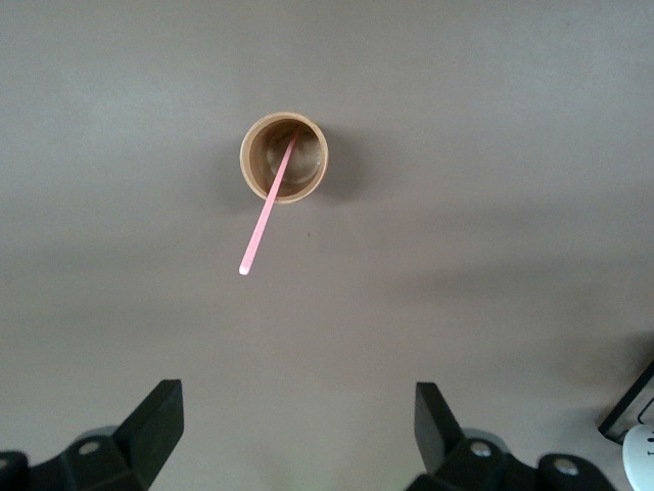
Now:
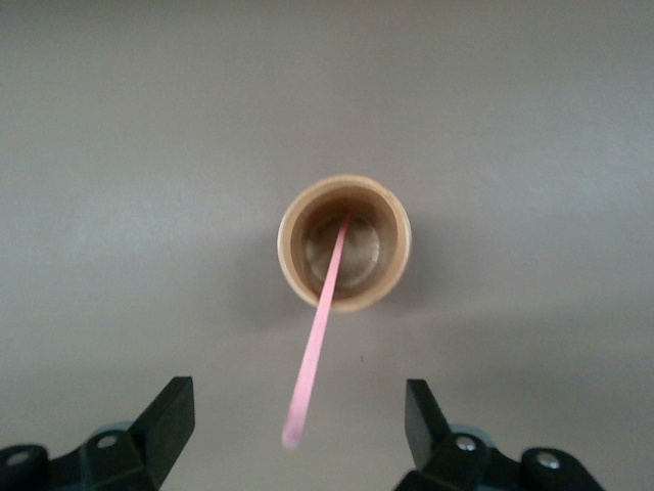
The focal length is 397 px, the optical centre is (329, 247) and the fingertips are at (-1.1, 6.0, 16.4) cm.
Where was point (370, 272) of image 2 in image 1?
[314, 173]
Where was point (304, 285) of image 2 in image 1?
[258, 186]
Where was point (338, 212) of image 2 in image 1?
[291, 126]
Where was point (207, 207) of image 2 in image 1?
[190, 118]
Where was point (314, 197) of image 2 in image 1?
[266, 125]
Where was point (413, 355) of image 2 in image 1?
[347, 234]
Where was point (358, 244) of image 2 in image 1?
[306, 152]
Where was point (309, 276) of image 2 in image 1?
[266, 176]
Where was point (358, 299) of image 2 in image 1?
[294, 196]
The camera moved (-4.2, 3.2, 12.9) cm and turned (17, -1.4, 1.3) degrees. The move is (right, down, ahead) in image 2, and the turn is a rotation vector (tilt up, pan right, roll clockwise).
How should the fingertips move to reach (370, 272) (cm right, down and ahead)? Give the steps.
Same point in image 1: (314, 173)
Lens distortion: small
Without the rotation = (314, 173) rotated by (-17, 1.4, -1.3) degrees = (324, 292)
Parallax in x = 324 - 370 = -46 px
Pixels from centre = 324 - 329 = -5 px
Depth = (focal length · move right - pixels from centre · move ahead) / parallax = (397 · (-4.2) - (-5) · 12.9) / (-46) = (-1667.4 - (-64.5)) / (-46) = -1602.9 / (-46) = 34.8 cm
Right of the camera = (x - centre x) · depth / focal length = (370 - 329) · 34.8 / 397 = 3.6 cm
Down from the camera = (y - centre y) · depth / focal length = (272 - 247) · 34.8 / 397 = 2.2 cm
Offset = (right, down, depth) - fingertips = (3.6, 2.2, 34.8) - (-1.1, 6.0, 16.4) = (4.7, -3.8, 18.4) cm
Between the fingers? no
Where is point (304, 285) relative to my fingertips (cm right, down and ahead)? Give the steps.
Same point in image 1: (258, 186)
Lens distortion: small
Without the rotation = (258, 186) rotated by (-17, 1.4, -1.3) degrees = (268, 306)
Parallax in x = 268 - 304 = -36 px
Pixels from centre = 268 - 329 = -61 px
Depth = (focal length · move right - pixels from centre · move ahead) / parallax = (397 · (-4.2) - (-61) · 12.9) / (-36) = (-1667.4 - (-786.9)) / (-36) = -880.5 / (-36) = 24.5 cm
Right of the camera = (x - centre x) · depth / focal length = (304 - 329) · 24.5 / 397 = -1.5 cm
Down from the camera = (y - centre y) · depth / focal length = (285 - 247) · 24.5 / 397 = 2.3 cm
Offset = (right, down, depth) - fingertips = (-1.5, 2.3, 24.5) - (-1.1, 6.0, 16.4) = (-0.4, -3.7, 8.1) cm
Between the fingers? no
